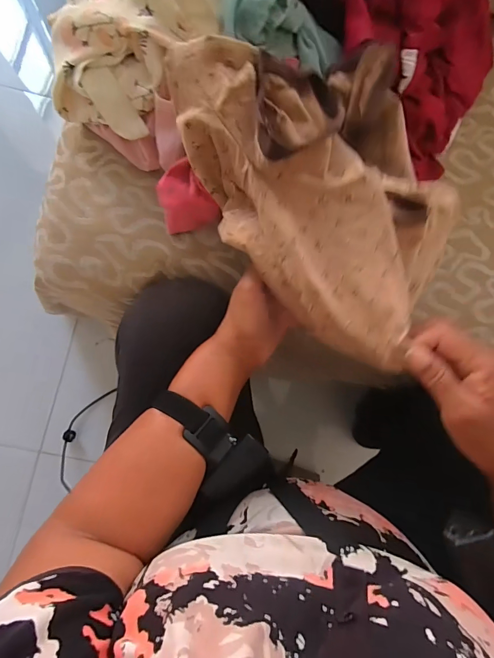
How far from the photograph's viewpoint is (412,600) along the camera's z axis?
0.25 metres

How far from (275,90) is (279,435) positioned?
1082 millimetres

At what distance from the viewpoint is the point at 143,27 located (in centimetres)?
37.4

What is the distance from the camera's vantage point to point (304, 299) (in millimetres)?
329

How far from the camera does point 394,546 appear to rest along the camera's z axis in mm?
351

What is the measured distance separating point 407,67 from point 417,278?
253 mm

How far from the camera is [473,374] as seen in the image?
0.904 ft

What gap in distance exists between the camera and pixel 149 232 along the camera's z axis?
0.45 m

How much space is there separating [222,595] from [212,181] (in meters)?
0.36

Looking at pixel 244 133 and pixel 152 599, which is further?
pixel 244 133

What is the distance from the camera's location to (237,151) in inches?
13.15

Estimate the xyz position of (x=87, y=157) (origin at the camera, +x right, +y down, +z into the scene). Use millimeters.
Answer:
(-201, -216, 470)

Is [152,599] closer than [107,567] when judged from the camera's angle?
Yes

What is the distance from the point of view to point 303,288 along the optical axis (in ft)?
1.07

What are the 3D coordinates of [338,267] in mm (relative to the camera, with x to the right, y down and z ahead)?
(77, -51, 315)

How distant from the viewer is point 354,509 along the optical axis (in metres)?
0.39

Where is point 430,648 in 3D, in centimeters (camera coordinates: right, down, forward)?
(10.9, 18.9, 22.1)

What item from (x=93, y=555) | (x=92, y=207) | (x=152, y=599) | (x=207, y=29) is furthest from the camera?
(x=92, y=207)

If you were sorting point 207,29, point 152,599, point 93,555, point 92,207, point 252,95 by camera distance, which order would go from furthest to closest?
point 92,207 > point 207,29 > point 252,95 > point 93,555 > point 152,599

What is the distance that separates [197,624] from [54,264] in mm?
413

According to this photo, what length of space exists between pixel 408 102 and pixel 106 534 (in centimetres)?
53.3

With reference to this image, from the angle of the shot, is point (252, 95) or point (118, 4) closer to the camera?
point (252, 95)

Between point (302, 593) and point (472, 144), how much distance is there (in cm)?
56.9
